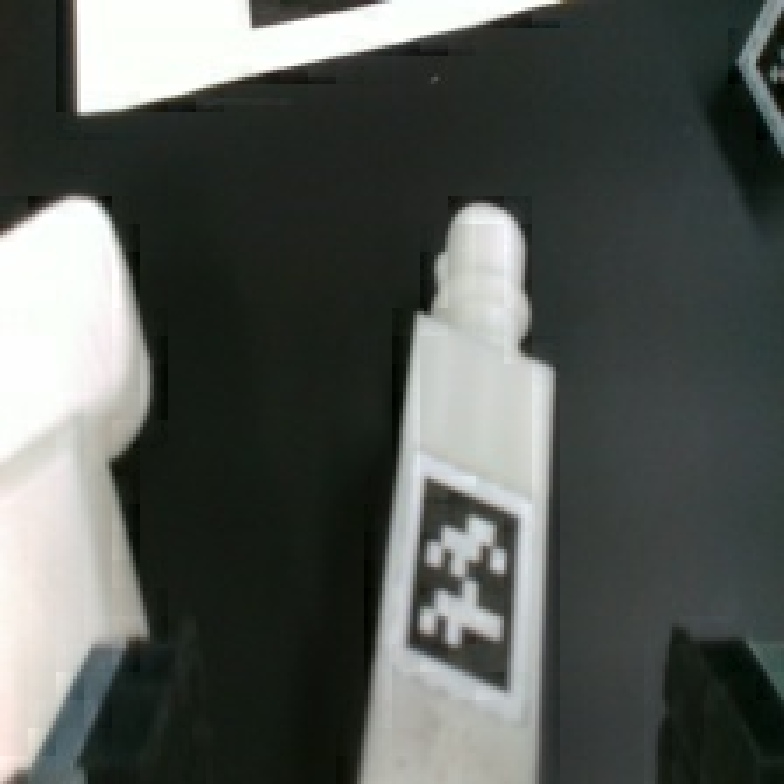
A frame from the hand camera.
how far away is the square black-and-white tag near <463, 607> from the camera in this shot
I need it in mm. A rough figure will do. 105 millimeters
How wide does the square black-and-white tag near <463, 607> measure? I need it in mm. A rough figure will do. 24 millimeters
